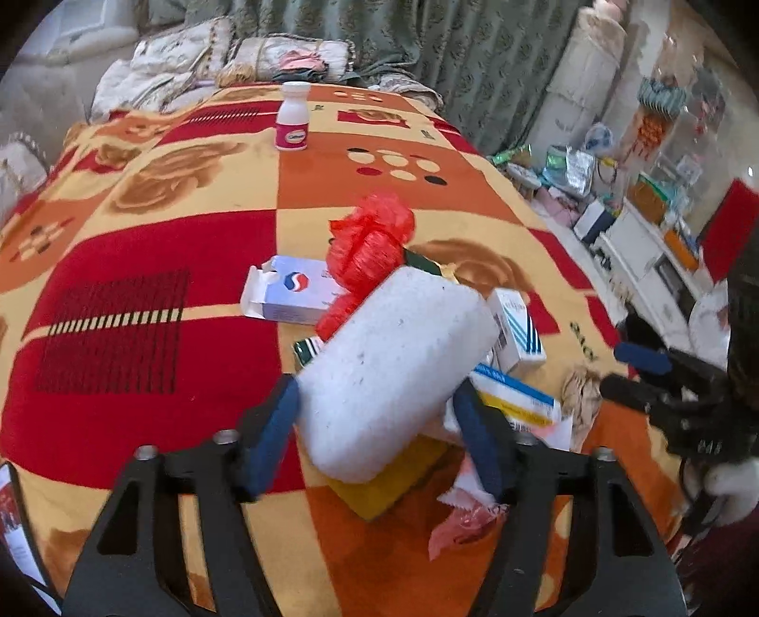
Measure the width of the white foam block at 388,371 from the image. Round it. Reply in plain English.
About 5 centimetres.
